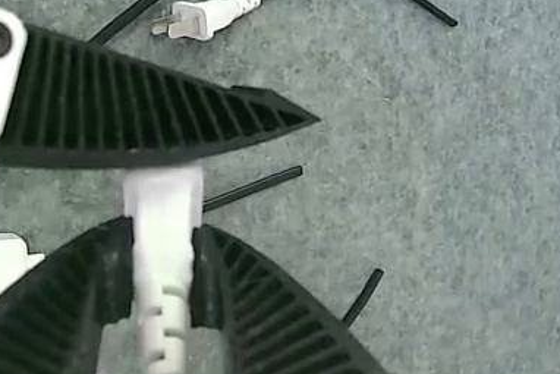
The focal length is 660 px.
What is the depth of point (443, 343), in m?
0.35
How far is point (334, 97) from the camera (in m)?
0.32
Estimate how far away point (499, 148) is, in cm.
36.6
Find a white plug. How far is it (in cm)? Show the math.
Location: (197, 21)
Edge pixels: (153, 26), (248, 13)
Apparent size = √((248 − 153)² + (26 − 13)²) = 96 px
Actual size ≈ 4.2 cm
Depth = focal length × actual size / apparent size = 660 × 4.2 / 96 = 28.9 cm
